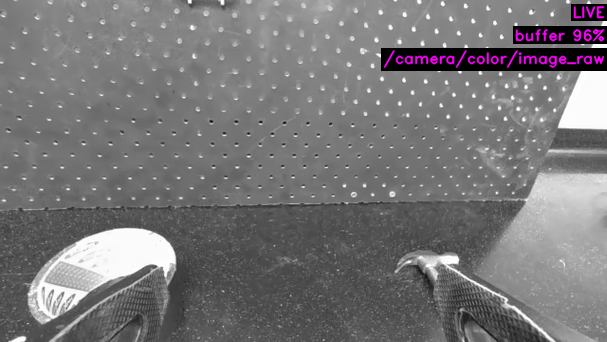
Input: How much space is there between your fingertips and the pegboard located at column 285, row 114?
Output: roughly 24.9 cm
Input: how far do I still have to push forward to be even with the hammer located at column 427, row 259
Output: roughly 15.8 cm
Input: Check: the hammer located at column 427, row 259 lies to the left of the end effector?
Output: no
